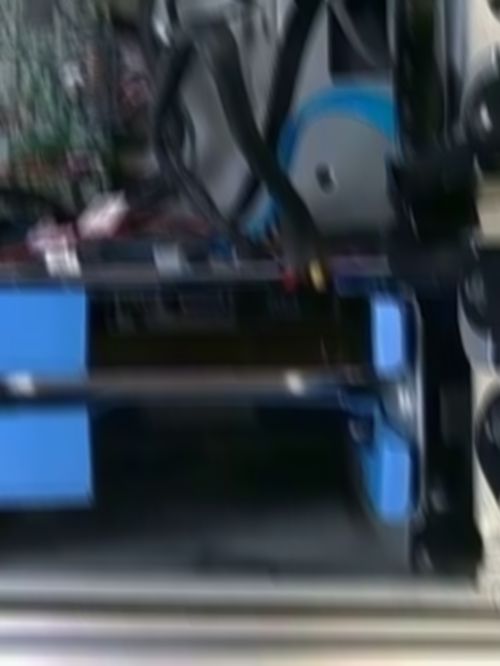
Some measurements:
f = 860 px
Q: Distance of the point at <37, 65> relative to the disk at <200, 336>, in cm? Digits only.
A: 18.1
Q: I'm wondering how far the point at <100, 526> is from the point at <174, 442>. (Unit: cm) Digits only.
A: 10.1
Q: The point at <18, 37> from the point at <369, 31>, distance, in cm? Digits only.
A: 15.3
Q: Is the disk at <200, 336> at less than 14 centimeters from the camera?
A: no
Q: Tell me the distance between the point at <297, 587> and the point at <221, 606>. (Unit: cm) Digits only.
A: 1.7
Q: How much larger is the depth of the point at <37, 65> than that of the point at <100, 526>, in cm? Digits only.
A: 9.2
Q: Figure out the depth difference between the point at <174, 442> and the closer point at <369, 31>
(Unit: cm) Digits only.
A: 8.9
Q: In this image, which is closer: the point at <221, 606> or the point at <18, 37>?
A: point at <221, 606>
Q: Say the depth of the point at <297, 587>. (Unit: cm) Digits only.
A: 18.7
